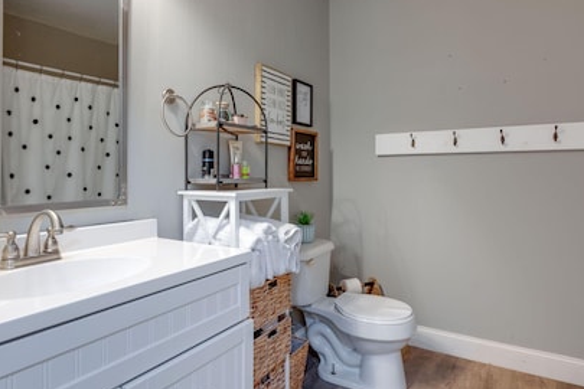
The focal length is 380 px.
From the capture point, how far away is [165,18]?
1467 mm

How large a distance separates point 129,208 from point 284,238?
1.97 ft

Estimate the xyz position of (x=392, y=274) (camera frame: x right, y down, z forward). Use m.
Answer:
(0.64, 0.51, 2.53)

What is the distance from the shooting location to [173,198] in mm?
1552

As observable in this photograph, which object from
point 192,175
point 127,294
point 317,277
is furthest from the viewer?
point 317,277

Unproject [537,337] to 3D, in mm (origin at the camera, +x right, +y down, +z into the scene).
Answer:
(1313, 764, 2173)

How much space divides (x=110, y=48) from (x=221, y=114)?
19.1 inches

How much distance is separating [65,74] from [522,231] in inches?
90.9

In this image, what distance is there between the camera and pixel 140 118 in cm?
140

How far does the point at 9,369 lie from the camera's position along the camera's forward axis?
0.62 m

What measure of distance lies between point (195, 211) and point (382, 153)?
1403 millimetres

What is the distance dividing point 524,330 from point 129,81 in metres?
2.35

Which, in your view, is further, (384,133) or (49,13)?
(384,133)

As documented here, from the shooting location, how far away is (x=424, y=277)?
2.44 metres

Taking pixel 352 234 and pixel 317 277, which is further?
pixel 352 234

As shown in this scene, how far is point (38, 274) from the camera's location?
101cm

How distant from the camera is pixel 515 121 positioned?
2.15 meters

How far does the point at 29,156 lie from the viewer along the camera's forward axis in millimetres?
1098

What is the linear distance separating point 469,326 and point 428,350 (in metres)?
0.29

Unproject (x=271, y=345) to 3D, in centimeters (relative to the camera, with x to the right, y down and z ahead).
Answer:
(-9, 61, 158)

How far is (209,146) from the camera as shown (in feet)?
5.68

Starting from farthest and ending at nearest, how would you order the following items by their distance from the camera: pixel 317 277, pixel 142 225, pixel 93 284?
1. pixel 317 277
2. pixel 142 225
3. pixel 93 284

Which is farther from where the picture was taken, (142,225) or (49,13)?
(142,225)
